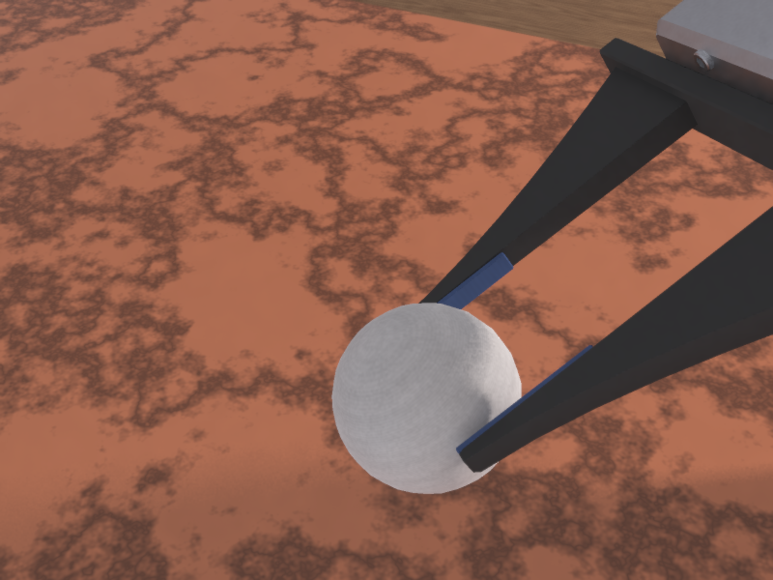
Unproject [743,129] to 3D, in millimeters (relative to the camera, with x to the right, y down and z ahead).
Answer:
(73, -33, 180)

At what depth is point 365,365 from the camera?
0.172 metres

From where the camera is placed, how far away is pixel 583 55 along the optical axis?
95.7 centimetres

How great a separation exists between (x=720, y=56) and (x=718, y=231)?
1.838ft

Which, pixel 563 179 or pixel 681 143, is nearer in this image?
pixel 563 179

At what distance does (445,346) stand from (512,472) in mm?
373

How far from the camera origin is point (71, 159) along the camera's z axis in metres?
0.809

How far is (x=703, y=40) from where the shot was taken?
18.7 cm

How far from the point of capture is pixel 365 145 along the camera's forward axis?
0.819m

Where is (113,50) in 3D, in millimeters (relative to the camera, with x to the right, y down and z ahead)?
(-306, -268, 987)

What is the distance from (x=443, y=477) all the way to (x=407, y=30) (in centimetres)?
90.8

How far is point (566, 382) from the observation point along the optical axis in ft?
0.532

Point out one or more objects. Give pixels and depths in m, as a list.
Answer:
- ball (421, 394): 0.166 m

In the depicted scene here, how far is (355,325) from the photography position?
24.70 inches

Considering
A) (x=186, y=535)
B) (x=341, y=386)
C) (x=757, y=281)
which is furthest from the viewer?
(x=186, y=535)

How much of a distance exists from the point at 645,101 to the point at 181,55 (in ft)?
2.785

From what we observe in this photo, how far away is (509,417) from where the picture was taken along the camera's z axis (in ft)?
0.541

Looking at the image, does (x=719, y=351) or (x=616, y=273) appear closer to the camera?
(x=719, y=351)
